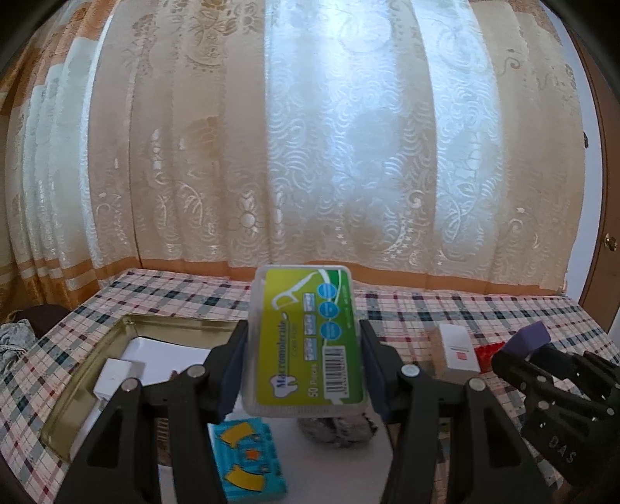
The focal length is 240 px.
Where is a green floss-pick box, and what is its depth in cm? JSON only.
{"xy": [302, 368], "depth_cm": 9.1}
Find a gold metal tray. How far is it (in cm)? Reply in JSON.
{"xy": [203, 331], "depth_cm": 23.7}
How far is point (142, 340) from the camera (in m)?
0.232
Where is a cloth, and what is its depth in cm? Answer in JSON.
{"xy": [401, 317], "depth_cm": 33.0}
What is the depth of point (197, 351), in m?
0.239
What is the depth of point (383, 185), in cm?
34.1
